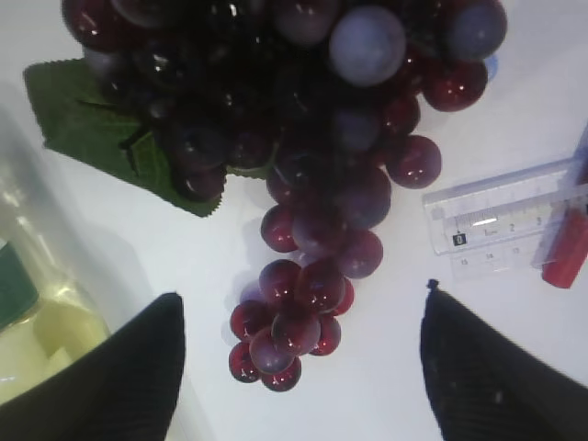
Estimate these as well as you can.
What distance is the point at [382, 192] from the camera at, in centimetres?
14.5 centimetres
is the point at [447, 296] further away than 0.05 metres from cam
yes
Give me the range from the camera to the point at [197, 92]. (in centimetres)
13.3 centimetres
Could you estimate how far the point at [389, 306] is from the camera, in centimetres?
21.2 centimetres
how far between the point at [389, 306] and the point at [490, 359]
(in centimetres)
12.9 centimetres
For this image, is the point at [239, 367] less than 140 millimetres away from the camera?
no
